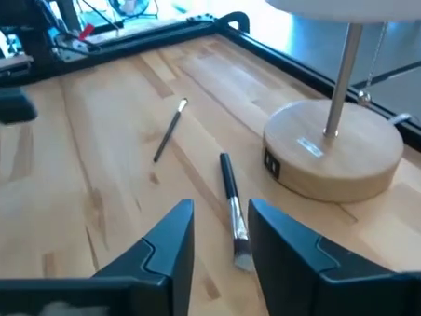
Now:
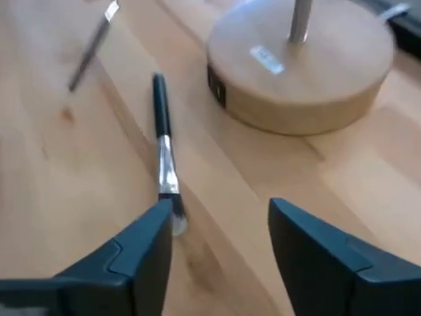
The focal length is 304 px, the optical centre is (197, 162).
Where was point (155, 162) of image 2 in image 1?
[226, 216]
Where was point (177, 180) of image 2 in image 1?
[246, 230]
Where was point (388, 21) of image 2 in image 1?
[395, 125]
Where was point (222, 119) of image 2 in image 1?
[276, 188]
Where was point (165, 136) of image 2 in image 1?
[234, 197]
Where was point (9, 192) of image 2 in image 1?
[112, 232]
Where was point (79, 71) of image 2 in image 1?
[160, 147]
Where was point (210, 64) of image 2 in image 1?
[266, 147]
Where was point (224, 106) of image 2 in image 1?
[277, 178]
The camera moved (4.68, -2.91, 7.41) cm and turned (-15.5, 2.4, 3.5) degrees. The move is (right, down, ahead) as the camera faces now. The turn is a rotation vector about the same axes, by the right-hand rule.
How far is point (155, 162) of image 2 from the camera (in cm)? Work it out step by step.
Match in image 1: (226, 216)
Lens distortion: small
With the camera's turn undone = (226, 216) rotated by (15.5, -2.4, -3.5) degrees = (214, 132)
Parallax in x = 214 - 155 = 59 px
Pixels from centre = 214 - 197 = 17 px
Depth = (focal length * move right - pixels from centre * move ahead) / parallax = (304 * 4.68 - 17 * 7.41) / 59 = (1422.72 - 125.97) / 59 = 1296.75 / 59 = 22.0 cm
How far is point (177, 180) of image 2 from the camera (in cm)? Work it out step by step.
Match in image 1: (246, 230)
Lens distortion: small
With the camera's turn undone = (246, 230) rotated by (15.5, -2.4, -3.5) degrees = (233, 144)
Parallax in x = 233 - 177 = 56 px
Pixels from centre = 233 - 197 = 36 px
Depth = (focal length * move right - pixels from centre * move ahead) / parallax = (304 * 4.68 - 36 * 7.41) / 56 = (1422.72 - 266.76) / 56 = 1155.96 / 56 = 20.6 cm
